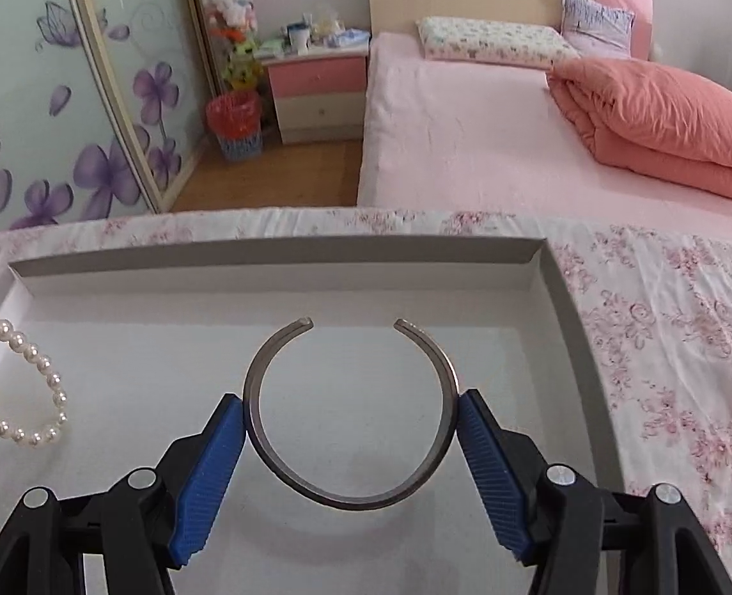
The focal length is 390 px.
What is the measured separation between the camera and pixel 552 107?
3.395ft

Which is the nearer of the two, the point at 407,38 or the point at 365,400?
the point at 365,400

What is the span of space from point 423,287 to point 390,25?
187.0 cm

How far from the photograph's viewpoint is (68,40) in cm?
79.2

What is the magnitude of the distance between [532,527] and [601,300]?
0.528ft

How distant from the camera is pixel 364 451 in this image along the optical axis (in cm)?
14.2

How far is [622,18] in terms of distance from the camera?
1.247 meters

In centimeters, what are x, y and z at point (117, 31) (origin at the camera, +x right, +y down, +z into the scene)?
(-91.4, -99.7, 100.1)

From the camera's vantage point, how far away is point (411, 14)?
1496 millimetres

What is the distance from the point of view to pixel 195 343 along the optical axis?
0.177m

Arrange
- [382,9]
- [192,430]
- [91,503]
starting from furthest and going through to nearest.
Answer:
[382,9], [192,430], [91,503]

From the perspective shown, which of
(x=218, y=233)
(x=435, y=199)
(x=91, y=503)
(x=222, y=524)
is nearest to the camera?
(x=91, y=503)

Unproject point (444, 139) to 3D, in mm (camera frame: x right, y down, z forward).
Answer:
(195, -386, 903)

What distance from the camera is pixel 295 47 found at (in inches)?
58.26

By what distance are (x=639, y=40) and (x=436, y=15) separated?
1093mm

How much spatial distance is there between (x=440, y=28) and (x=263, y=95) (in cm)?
90.1

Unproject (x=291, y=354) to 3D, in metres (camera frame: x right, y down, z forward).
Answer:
(-0.033, 0.025, 0.171)

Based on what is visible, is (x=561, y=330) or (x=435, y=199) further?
(x=435, y=199)

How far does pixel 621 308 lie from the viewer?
7.14 inches

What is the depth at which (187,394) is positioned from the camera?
0.160 meters

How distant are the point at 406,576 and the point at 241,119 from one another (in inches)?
71.72

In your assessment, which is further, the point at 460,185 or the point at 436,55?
the point at 436,55

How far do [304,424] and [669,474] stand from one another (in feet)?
0.534
